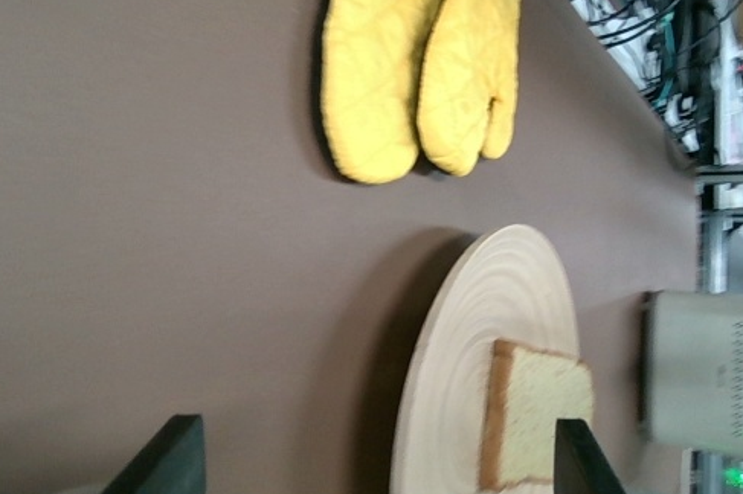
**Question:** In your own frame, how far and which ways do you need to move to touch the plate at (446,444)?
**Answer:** Right 2.8 cm, down 12.3 cm, forward 23.2 cm

